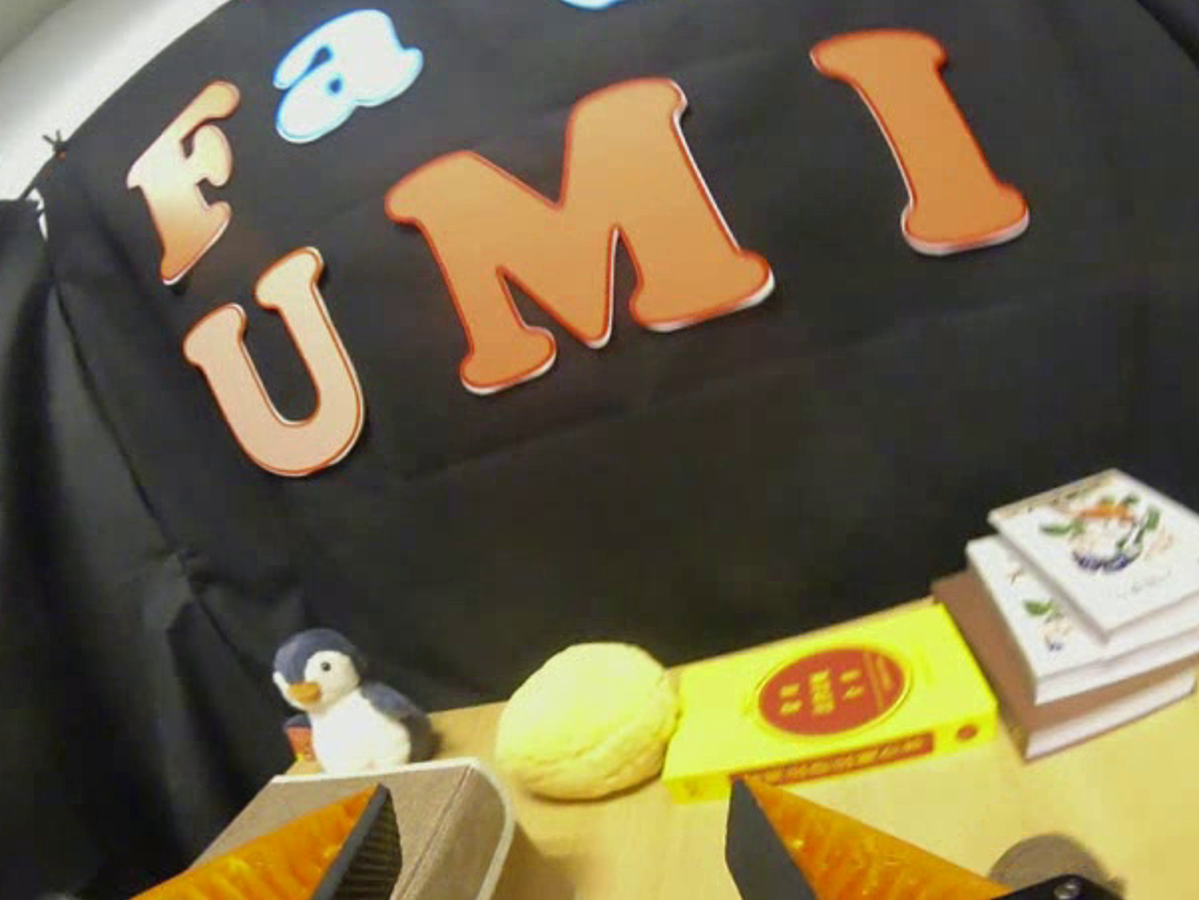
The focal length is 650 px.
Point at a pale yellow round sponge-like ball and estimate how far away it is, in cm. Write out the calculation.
Pixel: (592, 707)
Edge pixels: (500, 720), (676, 720)
Size in pixels = 676 - 500 = 176 px
Real size ≈ 14.1 cm
Depth = focal length · real size / size in pixels = 650 · 14.1 / 176 = 52.1 cm
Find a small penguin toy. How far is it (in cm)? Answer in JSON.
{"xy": [371, 727], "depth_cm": 61.5}
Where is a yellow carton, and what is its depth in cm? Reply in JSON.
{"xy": [849, 697], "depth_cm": 46.5}
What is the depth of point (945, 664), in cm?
44.8
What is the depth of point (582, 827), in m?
0.484
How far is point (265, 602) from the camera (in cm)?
98.2
